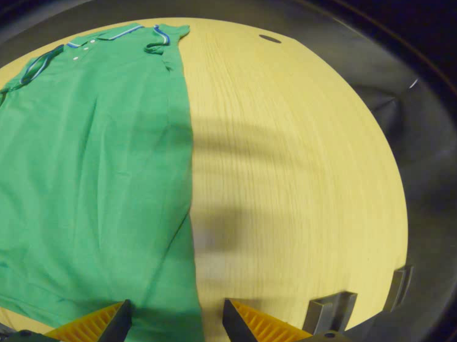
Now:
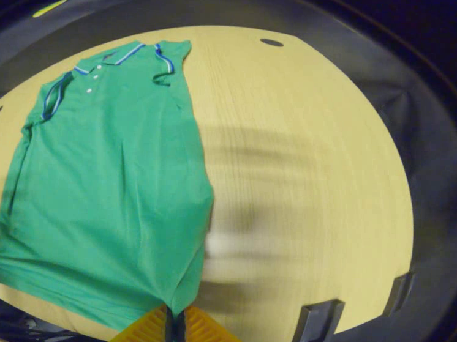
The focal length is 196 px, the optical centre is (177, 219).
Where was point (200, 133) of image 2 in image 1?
[189, 93]
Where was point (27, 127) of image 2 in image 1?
[3, 92]
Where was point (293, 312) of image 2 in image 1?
[300, 308]
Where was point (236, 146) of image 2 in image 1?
[230, 108]
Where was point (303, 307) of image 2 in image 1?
[311, 301]
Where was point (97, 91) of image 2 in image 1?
[83, 58]
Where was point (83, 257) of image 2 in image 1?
[23, 232]
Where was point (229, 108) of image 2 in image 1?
[223, 77]
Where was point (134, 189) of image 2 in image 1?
[100, 143]
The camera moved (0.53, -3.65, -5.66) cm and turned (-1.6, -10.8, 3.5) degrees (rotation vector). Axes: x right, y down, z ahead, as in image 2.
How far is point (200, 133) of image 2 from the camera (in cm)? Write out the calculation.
Match in image 1: (189, 93)
Lens distortion: too large to triangulate
Estimated depth ≈ 20.4 cm
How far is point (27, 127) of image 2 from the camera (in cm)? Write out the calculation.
Match in image 1: (3, 92)
Lens distortion: too large to triangulate
Estimated depth ≈ 25.3 cm
